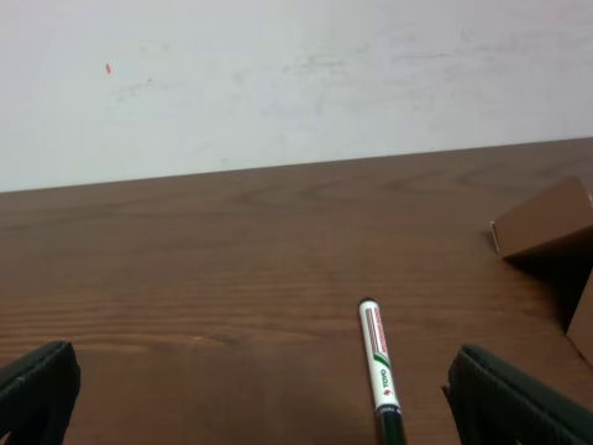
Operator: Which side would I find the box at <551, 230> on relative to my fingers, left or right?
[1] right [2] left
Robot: [1] right
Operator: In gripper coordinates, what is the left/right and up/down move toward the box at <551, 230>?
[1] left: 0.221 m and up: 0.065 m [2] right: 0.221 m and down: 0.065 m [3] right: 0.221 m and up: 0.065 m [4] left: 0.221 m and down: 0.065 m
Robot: [2] right: 0.221 m and down: 0.065 m
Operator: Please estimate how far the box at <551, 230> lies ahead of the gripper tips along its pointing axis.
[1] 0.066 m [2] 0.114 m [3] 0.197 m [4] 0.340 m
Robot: [3] 0.197 m
